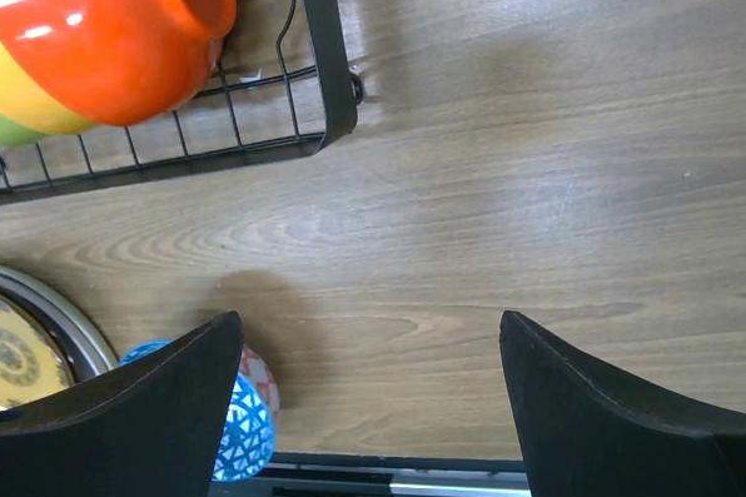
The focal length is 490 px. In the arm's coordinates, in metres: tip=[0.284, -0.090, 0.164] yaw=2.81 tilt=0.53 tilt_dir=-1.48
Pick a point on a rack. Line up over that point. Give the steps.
Rack: pixel (339, 87)
Where the gripper would land: (439, 194)
Gap right in the picture ≈ -0.042 m
Gap up in the picture ≈ 0.062 m
Picture right, in the arm's axes = (cos(yaw), sin(yaw)) = (cos(2.81), sin(2.81)) = (-0.946, 0.326)
Picture up, in the arm's axes = (-sin(yaw), cos(yaw)) = (-0.326, -0.946)
Move = gap right × picture right + gap up × picture up = -0.042 × (-0.946, 0.326) + 0.062 × (-0.326, -0.946) = (0.020, -0.072) m
Target = tip + move = (0.284, -0.090) + (0.020, -0.072) = (0.304, -0.162) m
Length of the move = √(0.020² + (-0.072)²) = 0.075 m
Lined up before the move (within 0.02 m)? 0.075 ≥ 0.02, so no
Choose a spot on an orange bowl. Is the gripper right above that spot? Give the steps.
Orange bowl: pixel (117, 35)
Where the gripper would land: (439, 194)
Gap right in the picture ≈ -0.111 m
Gap up in the picture ≈ 0.085 m
Picture right, in the arm's axes = (cos(yaw), sin(yaw)) = (cos(2.81), sin(2.81)) = (-0.946, 0.326)
Picture up, in the arm's axes = (-sin(yaw), cos(yaw)) = (-0.326, -0.946)
Move = gap right × picture right + gap up × picture up = -0.111 × (-0.946, 0.326) + 0.085 × (-0.326, -0.946) = (0.077, -0.117) m
Target = tip + move = (0.284, -0.090) + (0.077, -0.117) = (0.361, -0.207) m
Length of the move = √(0.077² + (-0.117)²) = 0.140 m
Lined up (within 0.02 m)? 0.140 ≥ 0.02, so no
